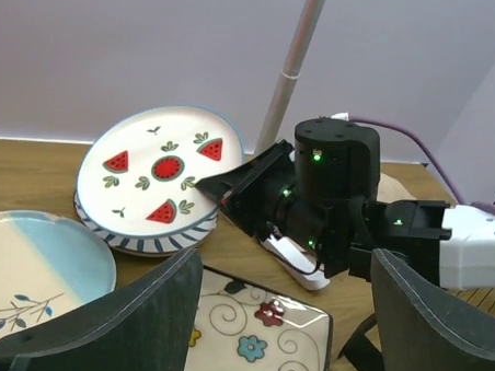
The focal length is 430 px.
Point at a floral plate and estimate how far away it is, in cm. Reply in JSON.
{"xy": [257, 363], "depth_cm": 50.3}
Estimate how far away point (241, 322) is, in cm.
53.9
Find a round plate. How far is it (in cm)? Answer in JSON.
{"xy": [142, 167], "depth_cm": 53.5}
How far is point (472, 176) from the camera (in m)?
1.02
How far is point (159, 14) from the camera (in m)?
0.63
